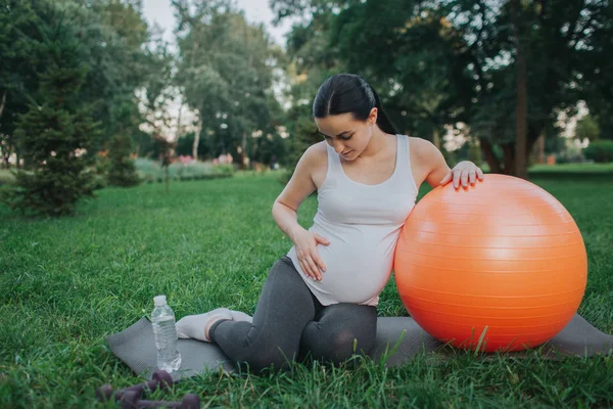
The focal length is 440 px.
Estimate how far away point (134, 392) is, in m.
2.031
